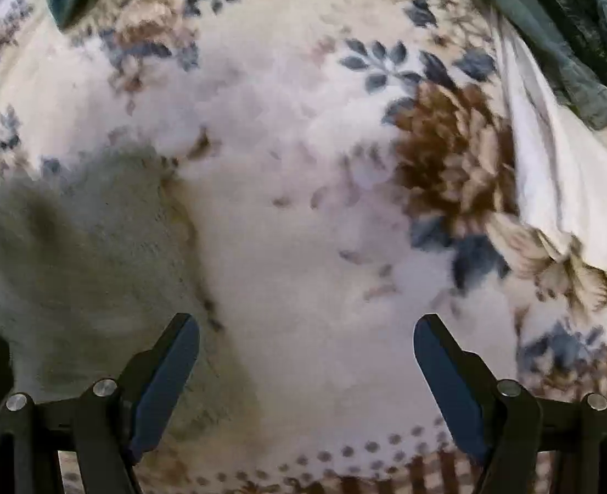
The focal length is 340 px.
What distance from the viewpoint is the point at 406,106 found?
276mm

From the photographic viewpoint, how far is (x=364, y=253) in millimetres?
261

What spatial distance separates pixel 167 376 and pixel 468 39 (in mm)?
379

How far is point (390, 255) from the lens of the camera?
0.849ft

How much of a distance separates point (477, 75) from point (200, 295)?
1.077 ft

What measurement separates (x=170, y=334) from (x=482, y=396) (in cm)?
8.9

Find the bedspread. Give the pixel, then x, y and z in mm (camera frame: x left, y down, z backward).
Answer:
[286,164], at (14, -69, -281)

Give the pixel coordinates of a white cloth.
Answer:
[566, 169]

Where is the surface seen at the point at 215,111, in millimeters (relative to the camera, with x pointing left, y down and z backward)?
(82, -126, -293)

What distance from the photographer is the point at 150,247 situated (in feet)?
0.84

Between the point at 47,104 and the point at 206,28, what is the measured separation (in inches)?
9.04

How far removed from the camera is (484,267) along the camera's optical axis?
25.3 centimetres

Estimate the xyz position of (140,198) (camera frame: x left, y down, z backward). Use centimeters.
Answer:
(13.9, -4.1, -26.5)

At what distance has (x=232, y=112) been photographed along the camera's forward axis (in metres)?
0.29

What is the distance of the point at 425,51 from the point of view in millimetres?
282

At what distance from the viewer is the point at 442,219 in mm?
261
